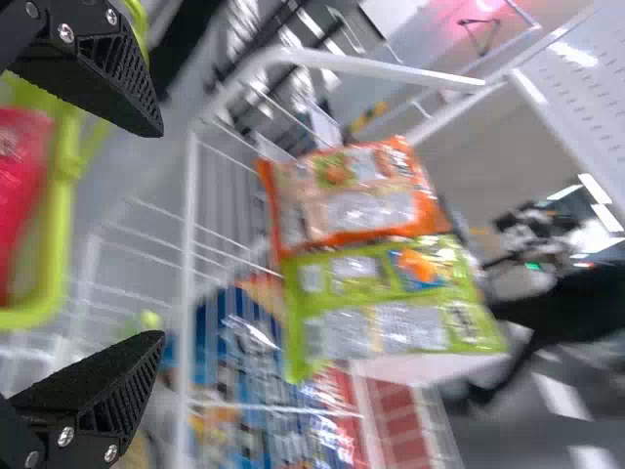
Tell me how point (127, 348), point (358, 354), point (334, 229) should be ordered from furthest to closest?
1. point (334, 229)
2. point (358, 354)
3. point (127, 348)

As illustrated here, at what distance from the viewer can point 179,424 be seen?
0.298 meters

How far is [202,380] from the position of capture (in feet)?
1.498

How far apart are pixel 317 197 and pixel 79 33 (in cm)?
40.2

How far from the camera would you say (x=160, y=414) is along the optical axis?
454mm

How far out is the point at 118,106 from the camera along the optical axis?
0.128 meters

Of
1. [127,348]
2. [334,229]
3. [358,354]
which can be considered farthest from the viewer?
[334,229]

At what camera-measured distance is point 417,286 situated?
0.436m

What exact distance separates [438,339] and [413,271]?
85 millimetres

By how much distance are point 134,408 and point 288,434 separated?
1.190 ft

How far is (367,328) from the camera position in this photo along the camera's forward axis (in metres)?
0.409

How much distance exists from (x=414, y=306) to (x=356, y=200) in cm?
15.4

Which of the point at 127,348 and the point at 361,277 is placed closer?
the point at 127,348

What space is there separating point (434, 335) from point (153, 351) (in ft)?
1.079

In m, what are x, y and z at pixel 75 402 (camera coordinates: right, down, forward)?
(-0.060, 0.042, 0.095)

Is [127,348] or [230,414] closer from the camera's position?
[127,348]

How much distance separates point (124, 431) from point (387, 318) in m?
0.334

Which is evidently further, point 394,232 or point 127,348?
point 394,232

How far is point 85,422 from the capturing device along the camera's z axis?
0.306 feet

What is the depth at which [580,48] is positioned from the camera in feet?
1.493

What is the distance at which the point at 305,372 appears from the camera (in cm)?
41.3

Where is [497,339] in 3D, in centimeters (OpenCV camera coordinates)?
(19.4, 11.6, 41.1)

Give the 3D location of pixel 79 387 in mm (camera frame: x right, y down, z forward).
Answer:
(-64, 42, 103)
